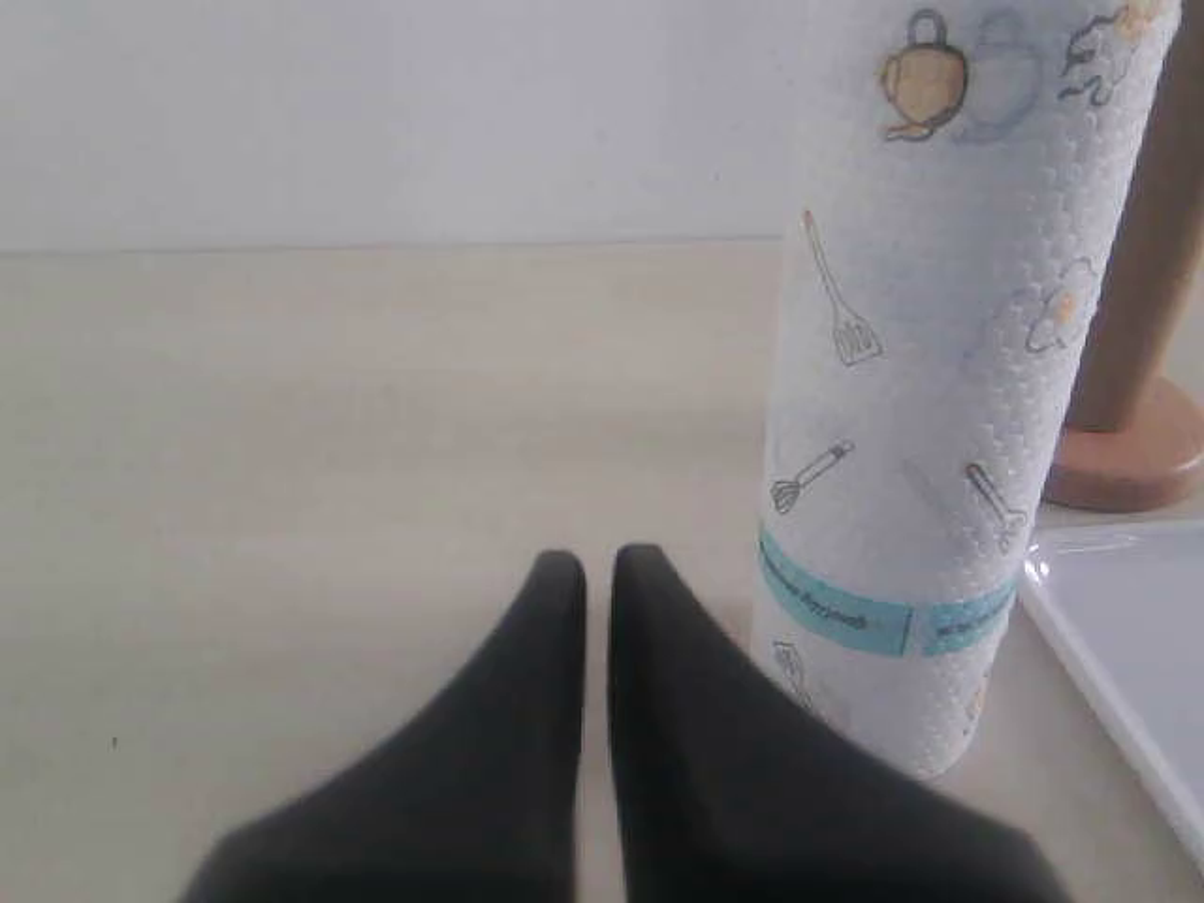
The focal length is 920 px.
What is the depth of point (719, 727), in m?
0.07
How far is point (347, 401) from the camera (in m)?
0.49
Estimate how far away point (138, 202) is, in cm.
62.9
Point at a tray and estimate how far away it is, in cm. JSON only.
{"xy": [1148, 659], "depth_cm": 34.5}
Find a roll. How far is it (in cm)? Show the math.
Position in the image: (941, 377)
Edges: (779, 312), (1069, 394)
Size in the image = √((1069 - 779)² + (394 - 312)²) = 301 px
Real size ≈ 7.4 cm
Depth = focal length · real size / size in the image = 920 · 7.4 / 301 = 22.6 cm
